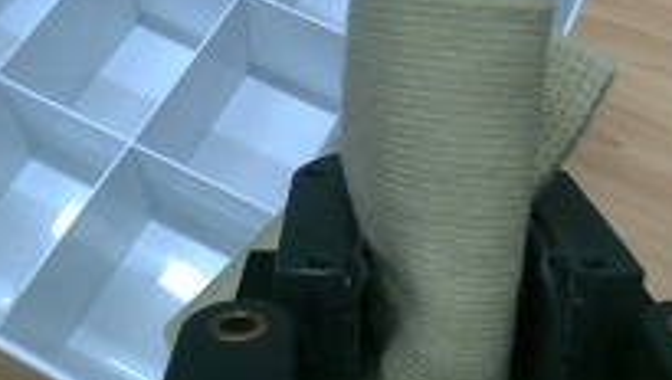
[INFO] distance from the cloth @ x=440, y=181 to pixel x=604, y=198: 26 centimeters
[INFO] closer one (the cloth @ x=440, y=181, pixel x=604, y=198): the cloth @ x=440, y=181
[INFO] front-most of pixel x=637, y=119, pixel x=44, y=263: pixel x=44, y=263
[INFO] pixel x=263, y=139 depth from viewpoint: 32 centimeters
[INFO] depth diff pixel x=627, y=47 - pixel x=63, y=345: 7 centimeters
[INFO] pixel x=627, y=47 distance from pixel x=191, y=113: 21 centimeters
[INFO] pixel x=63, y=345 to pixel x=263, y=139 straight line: 12 centimeters
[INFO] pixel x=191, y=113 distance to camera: 29 centimeters
